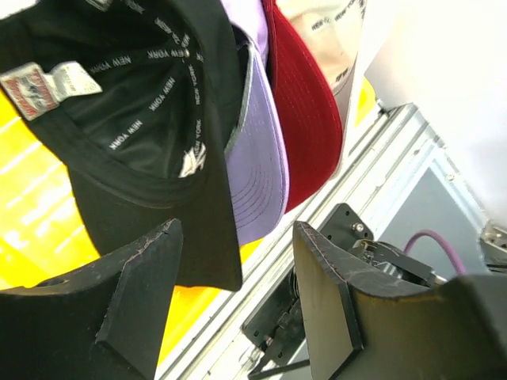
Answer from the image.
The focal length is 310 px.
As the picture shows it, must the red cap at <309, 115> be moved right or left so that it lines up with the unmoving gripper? left
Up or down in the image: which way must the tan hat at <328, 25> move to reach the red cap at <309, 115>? down
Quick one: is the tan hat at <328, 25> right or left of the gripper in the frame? right
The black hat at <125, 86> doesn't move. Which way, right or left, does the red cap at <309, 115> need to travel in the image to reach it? left
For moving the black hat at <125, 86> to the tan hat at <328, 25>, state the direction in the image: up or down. up
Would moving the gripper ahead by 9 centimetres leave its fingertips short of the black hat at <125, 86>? Yes.
